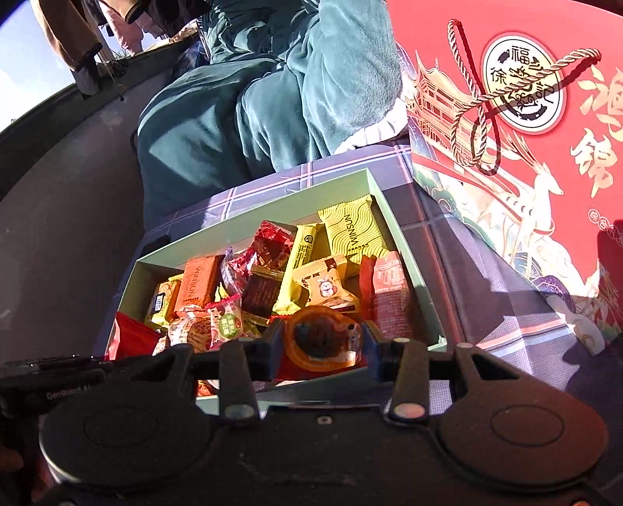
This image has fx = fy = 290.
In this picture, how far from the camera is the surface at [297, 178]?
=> 48.4 centimeters
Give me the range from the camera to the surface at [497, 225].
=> 25.1 centimeters
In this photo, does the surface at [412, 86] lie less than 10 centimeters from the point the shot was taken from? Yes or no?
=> no
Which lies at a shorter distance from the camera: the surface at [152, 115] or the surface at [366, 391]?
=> the surface at [366, 391]
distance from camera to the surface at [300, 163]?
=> 58.8 centimeters
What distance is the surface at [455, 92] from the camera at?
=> 21.2 centimeters
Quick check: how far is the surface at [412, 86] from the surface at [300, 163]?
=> 35.2 centimeters
